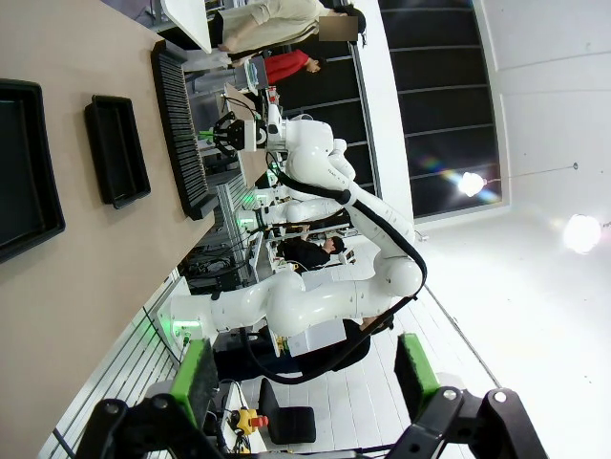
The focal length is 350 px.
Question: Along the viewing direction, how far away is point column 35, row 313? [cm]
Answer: 30.1 cm

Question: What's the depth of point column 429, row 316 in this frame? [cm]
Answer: 362.5 cm

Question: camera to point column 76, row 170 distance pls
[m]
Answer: 0.427 m

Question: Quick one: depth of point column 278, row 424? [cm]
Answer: 247.9 cm

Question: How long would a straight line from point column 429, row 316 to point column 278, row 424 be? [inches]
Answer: 81.1 in

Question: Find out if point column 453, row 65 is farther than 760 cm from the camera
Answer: no

